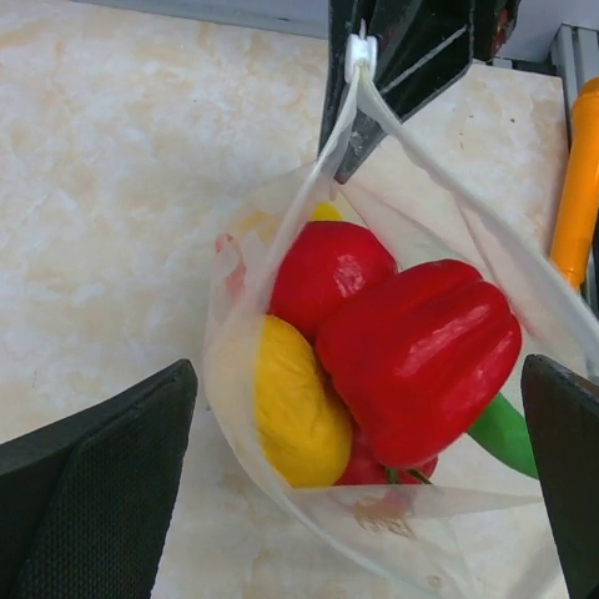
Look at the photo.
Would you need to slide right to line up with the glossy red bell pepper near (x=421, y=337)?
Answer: Yes
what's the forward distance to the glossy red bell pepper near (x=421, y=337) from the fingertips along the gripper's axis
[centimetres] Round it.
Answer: 5 cm
